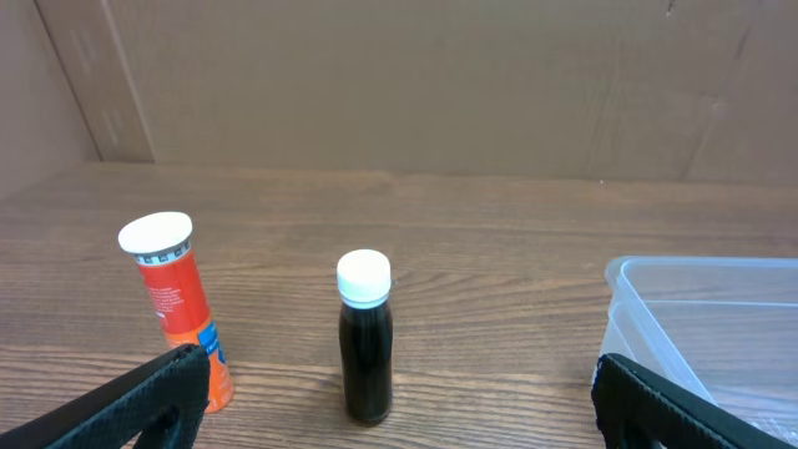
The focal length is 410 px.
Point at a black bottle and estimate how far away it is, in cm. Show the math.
Pixel: (368, 336)
Endpoints: (339, 336), (392, 336)
Size in the image = 392 - 339 = 53 px
Physical size ≈ 2.9 cm
Depth = focal length * physical size / size in the image = 410 * 2.9 / 53 = 22.4 cm
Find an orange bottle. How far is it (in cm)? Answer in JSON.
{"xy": [177, 309], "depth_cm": 21.9}
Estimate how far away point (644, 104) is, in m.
0.541
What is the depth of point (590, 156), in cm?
58.5
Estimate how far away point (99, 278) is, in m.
0.386
